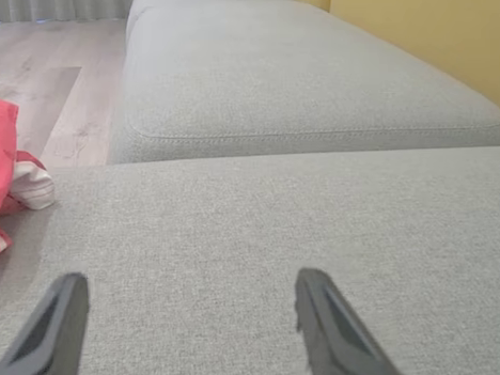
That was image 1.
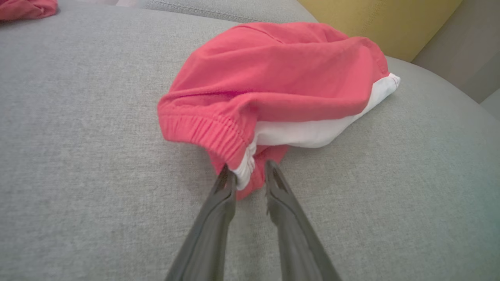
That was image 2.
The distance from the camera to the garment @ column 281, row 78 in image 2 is 130 mm.
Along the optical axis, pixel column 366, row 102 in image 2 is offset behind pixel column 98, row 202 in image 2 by 55 mm.
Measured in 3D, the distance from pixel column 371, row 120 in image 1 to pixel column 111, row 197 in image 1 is 409 mm.
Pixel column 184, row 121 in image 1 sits 686 mm from the camera.
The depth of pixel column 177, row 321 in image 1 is 275 mm.
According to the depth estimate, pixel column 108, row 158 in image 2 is 118 mm from the camera.
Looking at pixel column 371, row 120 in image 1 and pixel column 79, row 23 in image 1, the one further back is pixel column 79, row 23 in image 1.
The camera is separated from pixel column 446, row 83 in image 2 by 450 mm.
